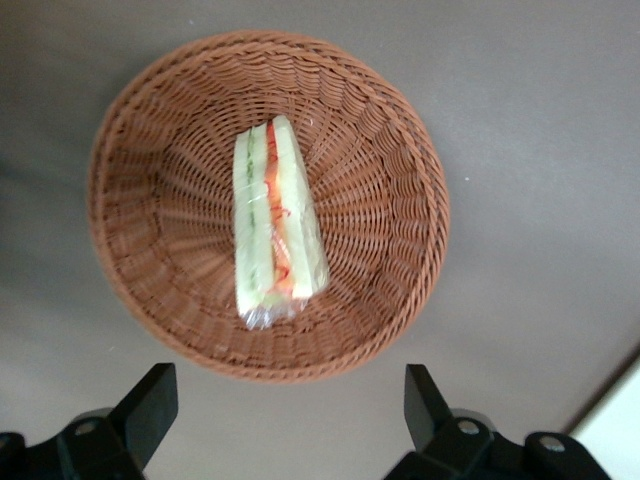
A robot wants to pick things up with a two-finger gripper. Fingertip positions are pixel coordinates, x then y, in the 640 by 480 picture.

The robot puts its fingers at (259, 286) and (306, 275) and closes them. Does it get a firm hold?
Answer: No

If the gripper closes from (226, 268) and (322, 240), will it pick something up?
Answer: Yes

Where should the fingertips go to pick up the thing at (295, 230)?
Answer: [[212, 258], [333, 236]]

